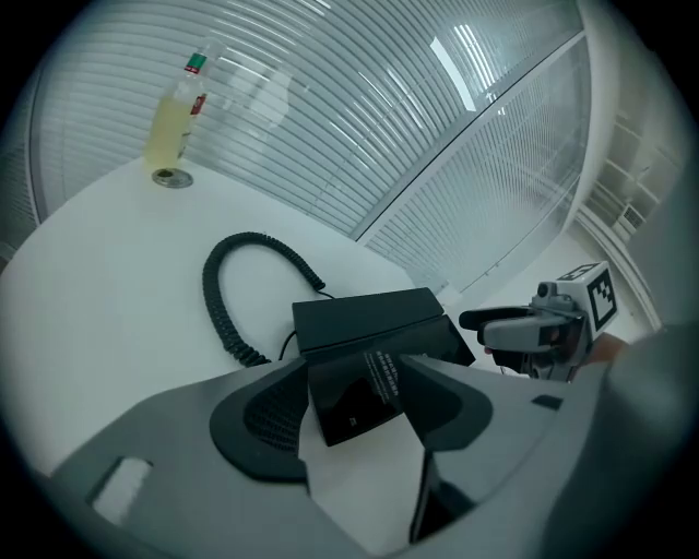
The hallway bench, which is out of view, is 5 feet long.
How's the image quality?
Fisheye distortion, dark corners, slightly soft

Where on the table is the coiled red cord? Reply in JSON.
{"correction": "the coiled cord is black, not red", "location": "beside the black box"}

What is the distance between the point at pixel (371,339) and the spot at pixel (330,163), measured point to point, in centimetres? No need to be exact. Write numbers in words.
Thirty-seven centimetres.

Is the spot at pixel (399,186) nearer than 100 centimetres to the camera or not? (yes/no)
Yes.

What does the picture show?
A gripper holds a dark glossy object over a white table with a black box, a coiled black cord and a bottle of pale yellow liquid, near glass panels with blinds.

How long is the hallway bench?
The hallway bench is 5 feet long.

What distance is the point at pixel (371,339) from the camera at, in centimetres? No need to be exact. Write numbers in words.
Fifteen centimetres.

